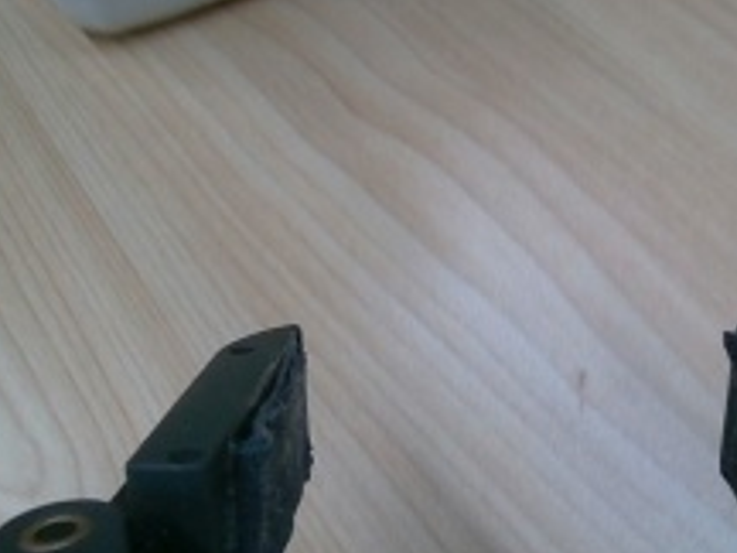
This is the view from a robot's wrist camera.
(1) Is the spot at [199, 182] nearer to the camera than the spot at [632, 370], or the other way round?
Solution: The spot at [632, 370].
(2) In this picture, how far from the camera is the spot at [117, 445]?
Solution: About 15.8 cm.
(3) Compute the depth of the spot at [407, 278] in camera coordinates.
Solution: About 17.7 cm.
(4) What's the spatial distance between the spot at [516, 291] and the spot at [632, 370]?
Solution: About 3.3 cm.
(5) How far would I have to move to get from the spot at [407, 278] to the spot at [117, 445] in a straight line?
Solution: About 7.3 cm.
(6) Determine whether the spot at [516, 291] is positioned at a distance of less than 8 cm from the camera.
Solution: No.
